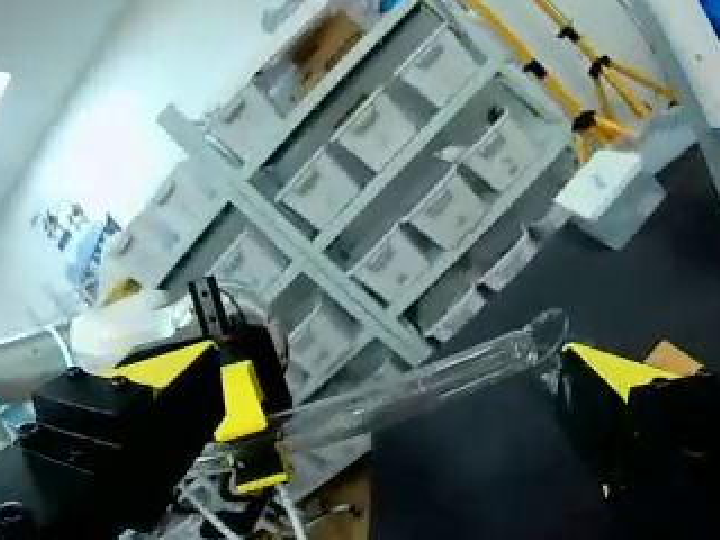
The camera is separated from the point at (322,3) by 1.73 m.
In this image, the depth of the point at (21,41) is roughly 1.66 m.
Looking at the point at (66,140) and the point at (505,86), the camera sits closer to the point at (505,86).
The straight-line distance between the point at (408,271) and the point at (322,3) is 1.17 m.
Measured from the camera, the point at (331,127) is 2.21 m away.
